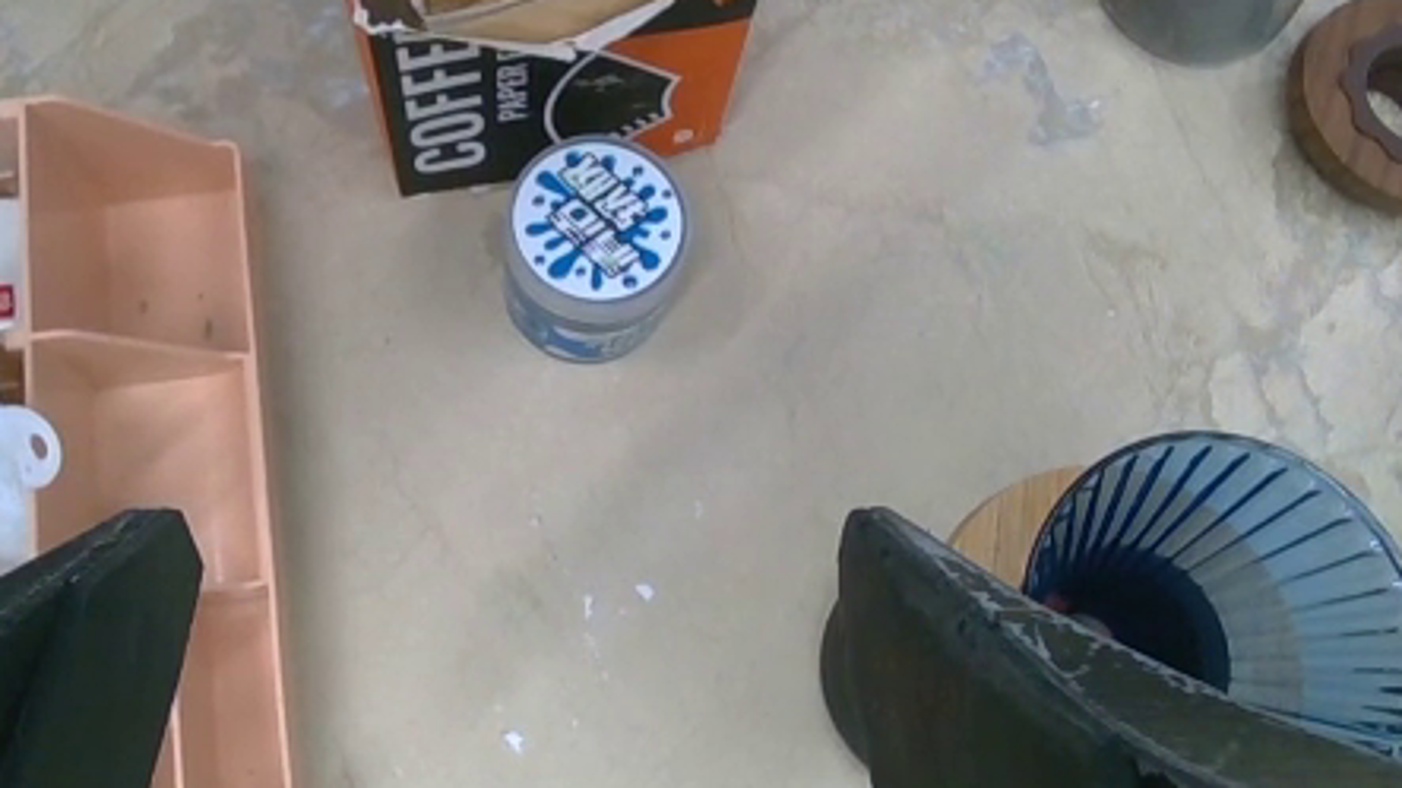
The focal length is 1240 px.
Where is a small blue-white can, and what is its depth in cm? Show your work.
Pixel: (596, 216)
Endpoints: (598, 140), (598, 359)
Apparent size = 359 − 140 = 219 px
Actual size ≈ 8.2 cm
Depth = focal length × actual size ÷ apparent size = 1240 × 8.2 ÷ 219 = 46.4 cm
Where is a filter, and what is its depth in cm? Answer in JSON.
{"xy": [1223, 555], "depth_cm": 30.9}
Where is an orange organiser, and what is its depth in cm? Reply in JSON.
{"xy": [131, 349], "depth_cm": 40.7}
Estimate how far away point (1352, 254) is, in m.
0.52
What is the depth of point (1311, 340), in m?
0.51
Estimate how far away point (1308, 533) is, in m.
0.29
